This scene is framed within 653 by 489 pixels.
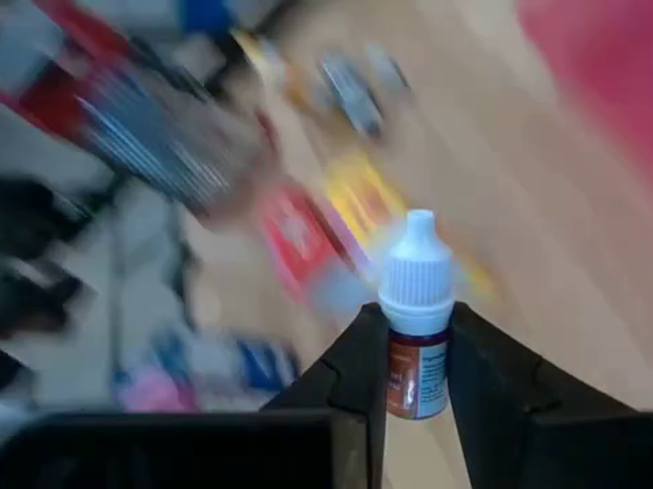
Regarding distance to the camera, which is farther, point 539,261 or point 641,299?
point 539,261

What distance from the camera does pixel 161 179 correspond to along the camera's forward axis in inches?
20.26

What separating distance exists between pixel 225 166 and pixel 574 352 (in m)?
0.405

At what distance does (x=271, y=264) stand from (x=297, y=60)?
0.893 ft

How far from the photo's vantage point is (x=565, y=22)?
29.6 cm

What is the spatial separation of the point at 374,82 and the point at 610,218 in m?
0.275

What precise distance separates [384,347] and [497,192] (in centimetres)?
27.5

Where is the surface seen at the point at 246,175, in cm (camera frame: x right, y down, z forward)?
(-9.2, -8.1, 53.1)

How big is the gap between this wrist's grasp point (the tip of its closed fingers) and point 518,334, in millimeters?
203

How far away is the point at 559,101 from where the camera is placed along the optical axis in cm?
30.9

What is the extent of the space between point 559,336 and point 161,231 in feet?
1.790

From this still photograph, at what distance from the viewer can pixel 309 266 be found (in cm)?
25.3

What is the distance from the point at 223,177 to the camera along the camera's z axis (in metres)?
0.524

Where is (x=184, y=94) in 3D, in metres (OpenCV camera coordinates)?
(-0.146, -0.155, 0.470)

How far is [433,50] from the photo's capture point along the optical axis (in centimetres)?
41.1

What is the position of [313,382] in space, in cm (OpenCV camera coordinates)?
(-0.2, 2.1, 6.7)

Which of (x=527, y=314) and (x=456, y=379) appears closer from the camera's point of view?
(x=456, y=379)

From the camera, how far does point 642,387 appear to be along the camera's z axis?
0.223 meters

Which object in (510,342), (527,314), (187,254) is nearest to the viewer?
(510,342)

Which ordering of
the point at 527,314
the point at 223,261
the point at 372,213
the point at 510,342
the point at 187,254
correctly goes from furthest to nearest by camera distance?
1. the point at 187,254
2. the point at 223,261
3. the point at 527,314
4. the point at 372,213
5. the point at 510,342

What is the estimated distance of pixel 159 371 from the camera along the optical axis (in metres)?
0.304

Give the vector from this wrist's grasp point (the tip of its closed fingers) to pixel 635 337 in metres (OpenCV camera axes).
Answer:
(0.155, 0.034, 0.125)

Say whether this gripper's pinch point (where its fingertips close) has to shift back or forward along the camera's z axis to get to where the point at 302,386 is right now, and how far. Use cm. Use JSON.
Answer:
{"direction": "back", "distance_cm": 4.2}

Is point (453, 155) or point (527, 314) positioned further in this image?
point (453, 155)

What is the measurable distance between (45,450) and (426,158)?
36.6cm

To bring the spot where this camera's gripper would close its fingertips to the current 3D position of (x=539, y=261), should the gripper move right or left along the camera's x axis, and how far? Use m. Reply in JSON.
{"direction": "right", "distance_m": 0.122}

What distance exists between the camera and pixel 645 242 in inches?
9.60
